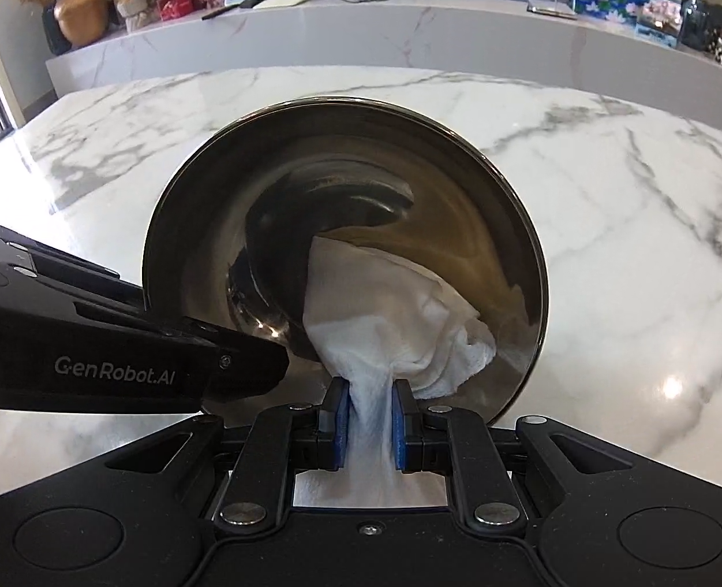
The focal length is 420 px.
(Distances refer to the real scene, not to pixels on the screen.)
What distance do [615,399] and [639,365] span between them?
2.6cm

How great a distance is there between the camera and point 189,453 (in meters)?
0.074

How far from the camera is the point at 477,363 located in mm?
134

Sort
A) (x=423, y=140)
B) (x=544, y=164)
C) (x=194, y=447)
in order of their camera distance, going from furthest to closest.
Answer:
1. (x=544, y=164)
2. (x=423, y=140)
3. (x=194, y=447)

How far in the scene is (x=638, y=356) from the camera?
7.29 inches

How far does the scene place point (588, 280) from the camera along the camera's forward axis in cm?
22.1

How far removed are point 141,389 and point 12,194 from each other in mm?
481

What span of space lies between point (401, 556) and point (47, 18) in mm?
2791

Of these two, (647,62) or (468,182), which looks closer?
(468,182)

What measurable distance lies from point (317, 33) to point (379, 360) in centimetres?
148.2

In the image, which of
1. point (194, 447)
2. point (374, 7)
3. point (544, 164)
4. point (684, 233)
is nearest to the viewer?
point (194, 447)

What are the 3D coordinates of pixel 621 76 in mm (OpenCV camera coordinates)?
(802, -669, 1036)

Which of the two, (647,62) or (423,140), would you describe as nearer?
(423,140)

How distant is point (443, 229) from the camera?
125mm

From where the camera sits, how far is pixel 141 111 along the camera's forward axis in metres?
0.460

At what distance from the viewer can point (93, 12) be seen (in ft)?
5.061

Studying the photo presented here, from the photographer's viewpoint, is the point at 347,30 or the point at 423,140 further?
the point at 347,30

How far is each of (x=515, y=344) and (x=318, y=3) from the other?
151.7cm

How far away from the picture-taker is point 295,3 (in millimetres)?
1262

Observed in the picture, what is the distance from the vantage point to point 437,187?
0.116 metres

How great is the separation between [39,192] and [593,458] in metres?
0.511

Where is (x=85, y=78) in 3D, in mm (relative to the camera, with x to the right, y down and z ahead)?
(-1471, -1126, 1744)

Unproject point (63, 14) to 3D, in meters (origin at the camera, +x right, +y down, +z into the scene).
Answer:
(-1.519, -1.398, 1.448)
